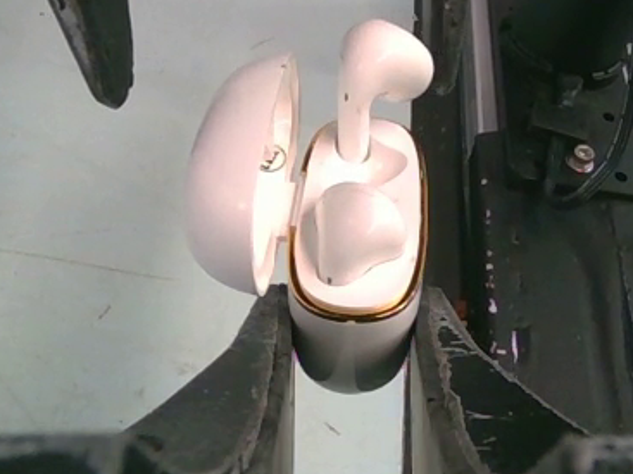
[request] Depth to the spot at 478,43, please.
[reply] I'd estimate 396 mm.
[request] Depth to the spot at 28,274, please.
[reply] I'd estimate 291 mm.
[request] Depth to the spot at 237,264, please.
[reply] I'd estimate 111 mm.
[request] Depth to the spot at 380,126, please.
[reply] I'd estimate 142 mm.
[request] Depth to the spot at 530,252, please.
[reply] I'd estimate 317 mm.
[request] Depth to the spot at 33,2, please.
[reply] I'd estimate 381 mm.
